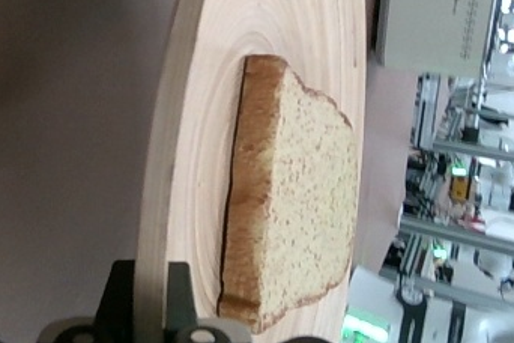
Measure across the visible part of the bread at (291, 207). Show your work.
Real size ≈ 10.2 cm
Endpoints: (278, 322), (305, 85)
Apparent size = √((305 - 278)² + (322 - 85)²) = 239 px
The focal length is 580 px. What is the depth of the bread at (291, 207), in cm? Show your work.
Depth = focal length · real size / apparent size = 580 · 10.2 / 239 = 24.8 cm
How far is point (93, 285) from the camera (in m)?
0.35
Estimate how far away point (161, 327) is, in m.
0.13
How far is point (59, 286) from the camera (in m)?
0.32
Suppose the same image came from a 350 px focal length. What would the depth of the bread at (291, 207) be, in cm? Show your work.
Depth = focal length · real size / apparent size = 350 · 10.2 / 239 = 14.9 cm
